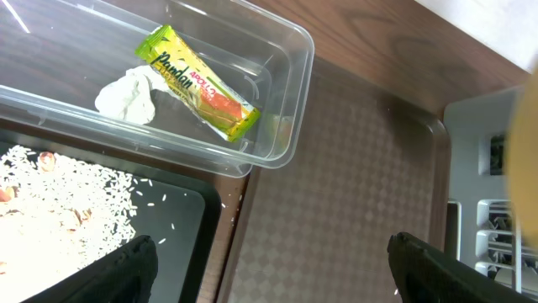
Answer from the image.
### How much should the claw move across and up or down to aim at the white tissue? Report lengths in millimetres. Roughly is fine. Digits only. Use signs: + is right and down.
[-134, -3]

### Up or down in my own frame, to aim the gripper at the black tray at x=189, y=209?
down

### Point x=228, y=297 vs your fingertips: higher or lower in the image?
Lower

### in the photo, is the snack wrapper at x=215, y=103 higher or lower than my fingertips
Higher

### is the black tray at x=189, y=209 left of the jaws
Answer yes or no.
Yes

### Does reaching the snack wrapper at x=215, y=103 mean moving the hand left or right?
left

